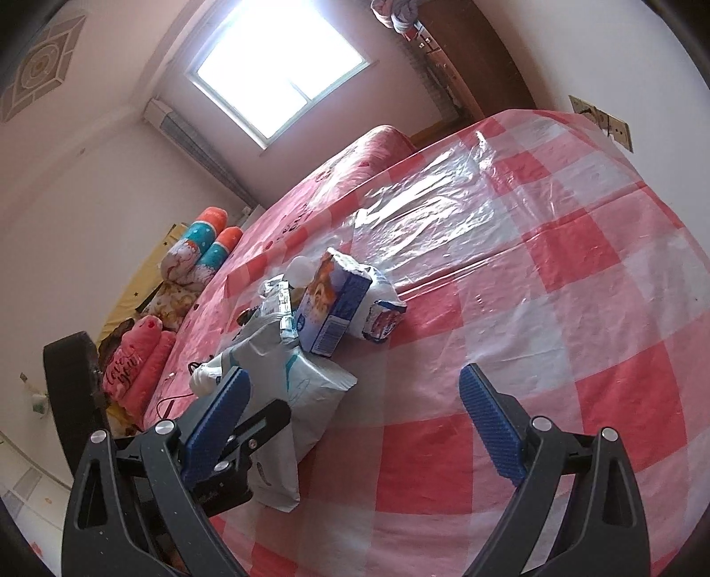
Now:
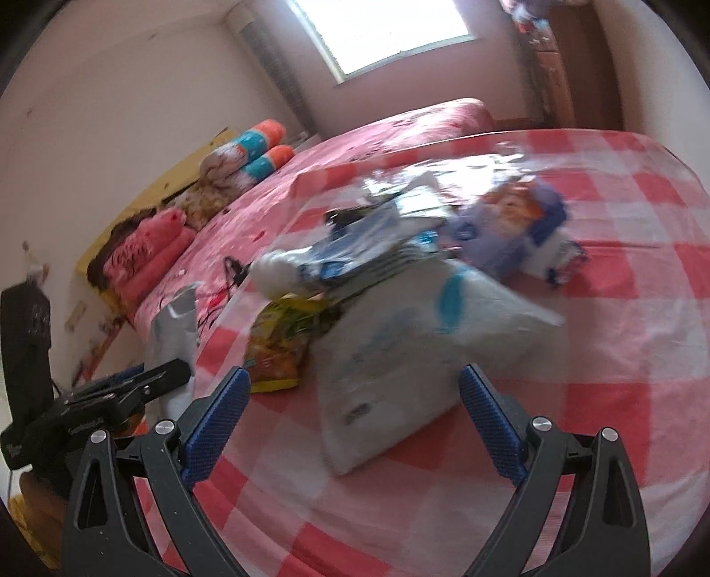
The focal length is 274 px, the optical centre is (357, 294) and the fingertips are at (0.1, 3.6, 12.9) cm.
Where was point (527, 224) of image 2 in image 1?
[327, 308]
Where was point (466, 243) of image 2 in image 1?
[300, 333]
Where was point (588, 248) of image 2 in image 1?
[419, 288]
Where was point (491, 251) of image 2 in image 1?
[311, 337]
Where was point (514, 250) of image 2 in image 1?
[325, 331]
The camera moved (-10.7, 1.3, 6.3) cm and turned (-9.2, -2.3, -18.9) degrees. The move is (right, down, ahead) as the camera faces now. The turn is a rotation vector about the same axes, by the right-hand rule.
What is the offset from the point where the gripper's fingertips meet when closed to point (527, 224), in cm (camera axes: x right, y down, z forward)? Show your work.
Same point in image 1: (327, 308)
Lens distortion: too large to triangulate
Estimated depth ≈ 13.1 cm
Right of the camera ≈ 9.7 cm
Down from the camera ≈ -4.0 cm
Offset = (right, down, depth) - fingertips = (9.7, -4.0, 13.1) - (0.1, 3.6, 12.9) = (9.6, -7.6, 0.2) cm
Between the fingers? no
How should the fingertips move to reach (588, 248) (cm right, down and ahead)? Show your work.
Same point in image 1: (419, 288)
Lens distortion: too large to triangulate
Estimated depth ≈ 14.3 cm
Right of the camera ≈ 16.6 cm
Down from the camera ≈ -3.3 cm
Offset = (right, down, depth) - fingertips = (16.6, -3.3, 14.3) - (0.1, 3.6, 12.9) = (16.5, -6.9, 1.4) cm
Between the fingers? no
